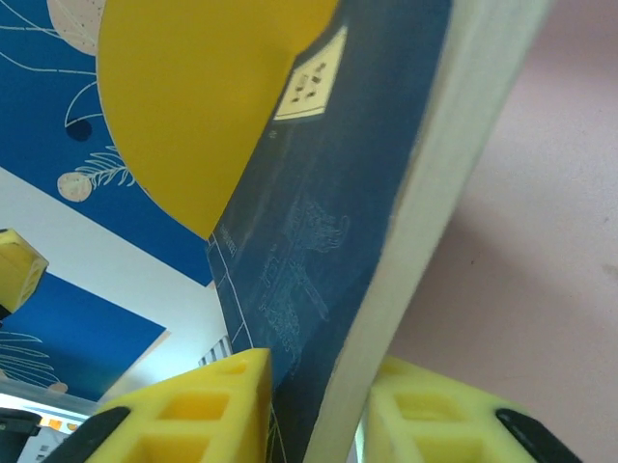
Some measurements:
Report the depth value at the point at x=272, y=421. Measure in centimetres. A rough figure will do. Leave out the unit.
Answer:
9
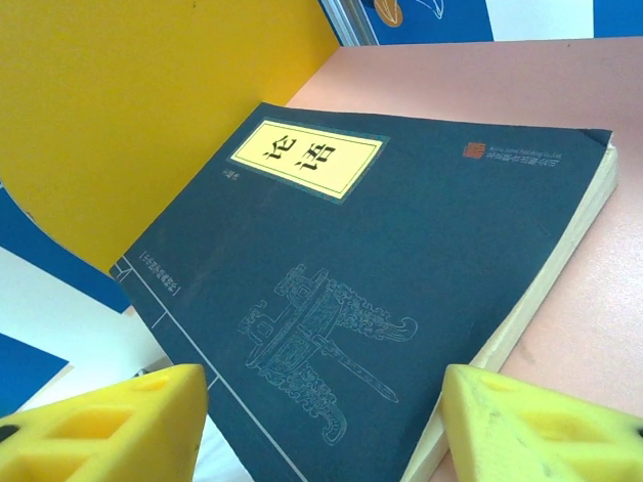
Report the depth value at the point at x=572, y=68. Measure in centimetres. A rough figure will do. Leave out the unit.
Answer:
15
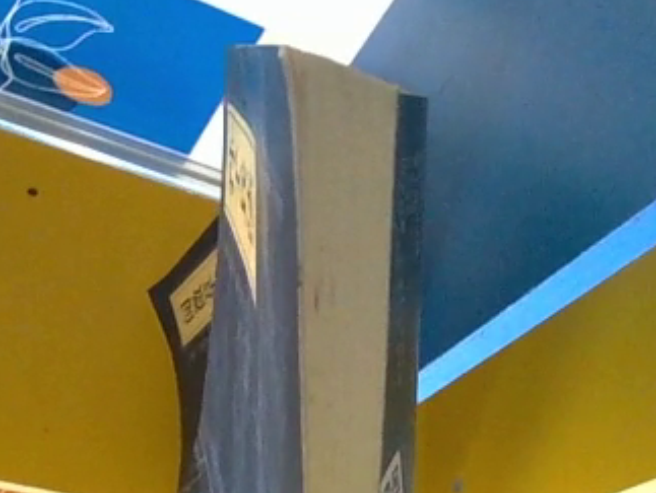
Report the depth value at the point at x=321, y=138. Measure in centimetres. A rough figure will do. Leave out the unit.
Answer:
8
